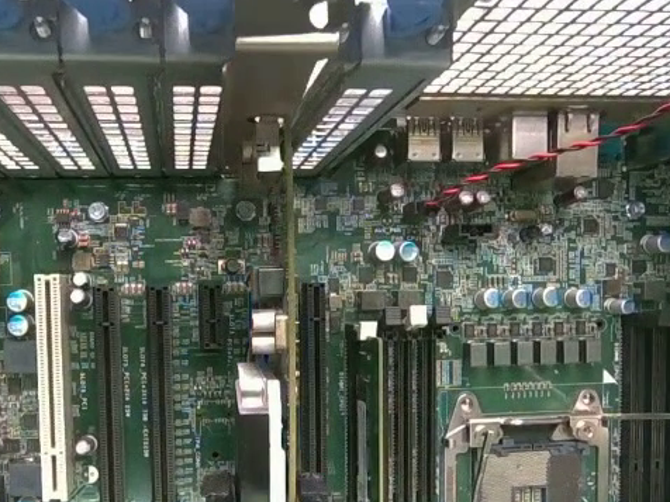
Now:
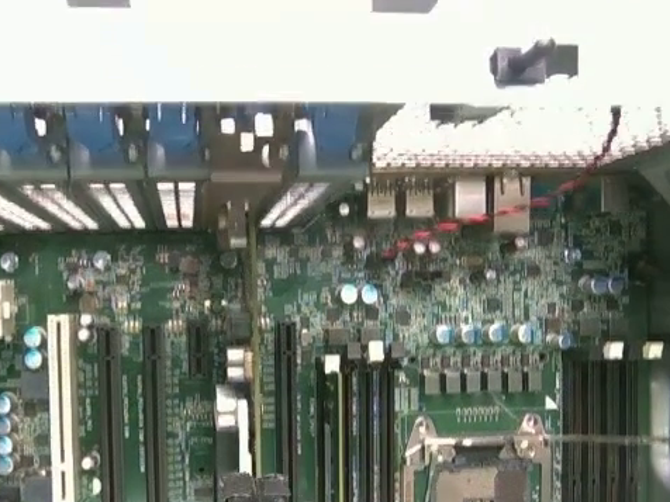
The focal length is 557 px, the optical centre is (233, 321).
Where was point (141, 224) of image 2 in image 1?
[145, 164]
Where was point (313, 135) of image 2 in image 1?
[381, 9]
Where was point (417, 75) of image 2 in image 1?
out of view
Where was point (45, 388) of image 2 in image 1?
[32, 360]
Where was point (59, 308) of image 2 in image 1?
[49, 267]
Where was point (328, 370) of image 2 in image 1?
[364, 337]
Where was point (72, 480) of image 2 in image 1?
[64, 467]
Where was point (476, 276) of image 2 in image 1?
[527, 232]
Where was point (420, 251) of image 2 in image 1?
[467, 201]
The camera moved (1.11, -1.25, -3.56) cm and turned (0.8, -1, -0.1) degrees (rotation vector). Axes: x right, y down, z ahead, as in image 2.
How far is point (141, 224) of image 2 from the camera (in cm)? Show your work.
In image 1: (145, 164)
Lens distortion: small
With the camera's turn undone = (145, 164) rotated by (-0.8, 1, 0.1) degrees = (156, 173)
Parallax in y = 173 − 224 = -51 px
Pixels from centre = 173 − 321 = -148 px
Depth = (focal length × move down − pixels from centre × move ahead) / parallax = (557 × (-1.25) − (-148) × (-3.56)) / (-51) = (-696.25 − 526.88) / (-51) = -1223.13 / (-51) = 24.0 cm
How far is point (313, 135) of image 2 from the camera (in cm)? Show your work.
In image 1: (381, 9)
Lens distortion: small
With the camera's turn undone = (381, 9) rotated by (-0.8, 1, 0.1) degrees = (391, 18)
Parallax in y = 18 − 135 = -117 px
Pixels from centre = 18 − 321 = -303 px
Depth = (focal length × move down − pixels from centre × move ahead) / parallax = (557 × (-1.25) − (-303) × (-3.56)) / (-117) = (-696.25 − 1078.68) / (-117) = -1774.93 / (-117) = 15.2 cm
